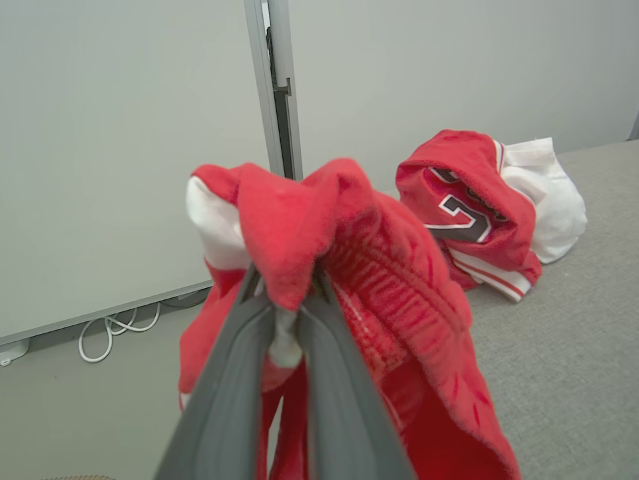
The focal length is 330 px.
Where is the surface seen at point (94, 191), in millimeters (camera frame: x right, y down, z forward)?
(-441, -95, 596)

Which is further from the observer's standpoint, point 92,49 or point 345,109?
point 345,109

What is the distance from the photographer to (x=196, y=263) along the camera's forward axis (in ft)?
2.464

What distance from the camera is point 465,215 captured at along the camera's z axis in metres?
0.259

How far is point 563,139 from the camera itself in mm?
989

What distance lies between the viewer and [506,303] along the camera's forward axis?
26.9 cm

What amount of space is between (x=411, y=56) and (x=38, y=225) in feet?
2.757

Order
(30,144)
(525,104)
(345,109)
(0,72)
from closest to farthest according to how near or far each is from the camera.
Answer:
1. (0,72)
2. (30,144)
3. (345,109)
4. (525,104)

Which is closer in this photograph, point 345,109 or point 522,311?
point 522,311

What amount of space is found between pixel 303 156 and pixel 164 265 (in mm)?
406

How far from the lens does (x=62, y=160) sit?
0.551 m

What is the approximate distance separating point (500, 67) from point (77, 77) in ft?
2.941

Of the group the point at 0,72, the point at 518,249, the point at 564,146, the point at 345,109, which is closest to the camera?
the point at 518,249

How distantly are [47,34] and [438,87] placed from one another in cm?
76.6

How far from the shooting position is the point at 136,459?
1.692ft

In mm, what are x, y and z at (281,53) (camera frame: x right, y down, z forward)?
(-73, -356, 612)

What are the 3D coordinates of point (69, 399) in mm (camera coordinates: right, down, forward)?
(-513, 330, 613)

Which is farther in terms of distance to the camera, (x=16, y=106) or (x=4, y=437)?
(x=4, y=437)

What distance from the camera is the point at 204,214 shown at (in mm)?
88

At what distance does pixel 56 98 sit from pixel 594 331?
29.94 inches

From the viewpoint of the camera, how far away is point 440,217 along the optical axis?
268mm

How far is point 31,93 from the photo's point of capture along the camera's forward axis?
488mm

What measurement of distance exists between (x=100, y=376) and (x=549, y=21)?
51.30 inches
